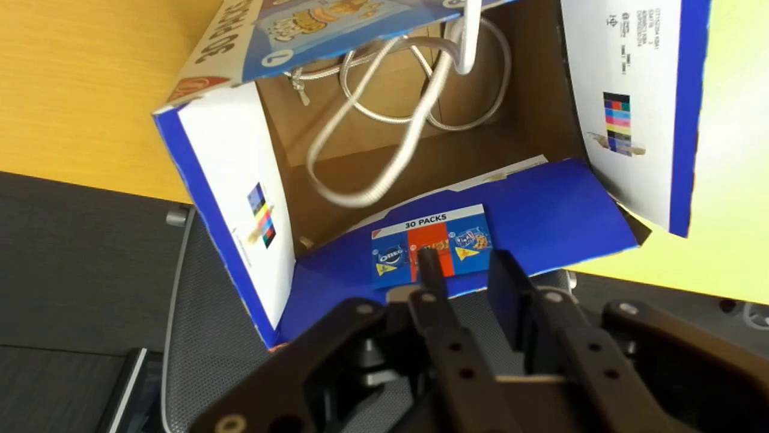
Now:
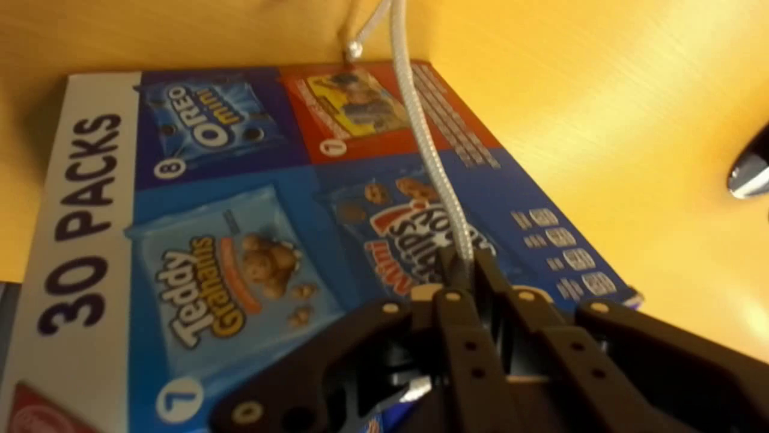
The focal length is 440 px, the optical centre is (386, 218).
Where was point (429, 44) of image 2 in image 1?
out of view
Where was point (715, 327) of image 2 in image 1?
out of view
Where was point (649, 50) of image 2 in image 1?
out of view
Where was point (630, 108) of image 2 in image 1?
out of view
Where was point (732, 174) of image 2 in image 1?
out of view
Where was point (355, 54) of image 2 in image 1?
out of view
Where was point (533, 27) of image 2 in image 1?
out of view
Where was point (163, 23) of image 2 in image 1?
out of view
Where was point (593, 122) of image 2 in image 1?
out of view
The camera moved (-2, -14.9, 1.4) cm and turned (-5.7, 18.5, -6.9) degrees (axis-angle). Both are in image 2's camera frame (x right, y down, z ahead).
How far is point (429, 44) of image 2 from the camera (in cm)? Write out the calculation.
Match in image 1: out of view, so can't triangulate
Depth: about 32.6 cm
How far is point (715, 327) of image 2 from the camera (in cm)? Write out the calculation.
Match in image 1: out of view, so can't triangulate
Depth: about 106.5 cm
